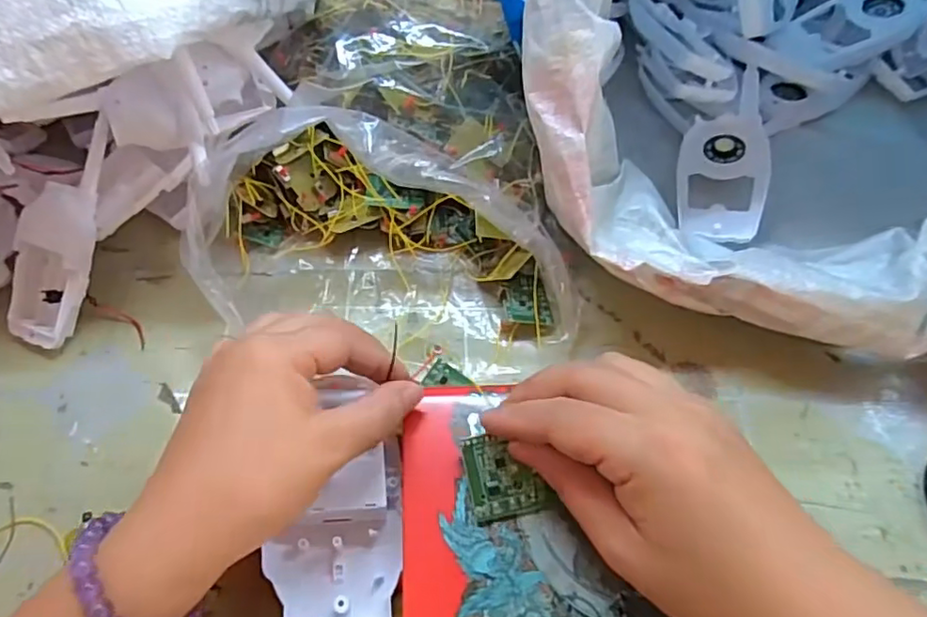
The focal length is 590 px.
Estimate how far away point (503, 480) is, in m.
0.250
